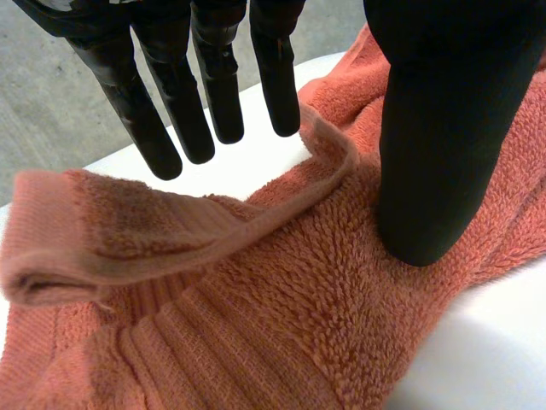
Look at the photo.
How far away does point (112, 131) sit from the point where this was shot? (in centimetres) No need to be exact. Roughly 60 centimetres from the viewpoint.
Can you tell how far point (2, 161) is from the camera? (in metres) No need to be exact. It's 0.51 metres away.
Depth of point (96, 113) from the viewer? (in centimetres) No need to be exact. Maybe 58 centimetres.
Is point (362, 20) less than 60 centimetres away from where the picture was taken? no
